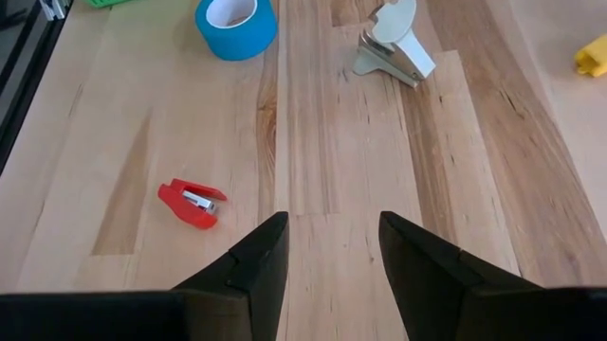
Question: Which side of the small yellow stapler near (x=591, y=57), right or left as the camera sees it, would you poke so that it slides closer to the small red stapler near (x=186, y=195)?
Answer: Right.

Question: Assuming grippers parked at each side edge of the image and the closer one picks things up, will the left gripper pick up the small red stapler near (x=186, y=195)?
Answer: Yes.

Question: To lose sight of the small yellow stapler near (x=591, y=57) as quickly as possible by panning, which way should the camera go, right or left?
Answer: Left.

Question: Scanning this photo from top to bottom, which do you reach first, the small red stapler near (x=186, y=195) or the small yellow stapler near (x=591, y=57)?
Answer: The small yellow stapler.

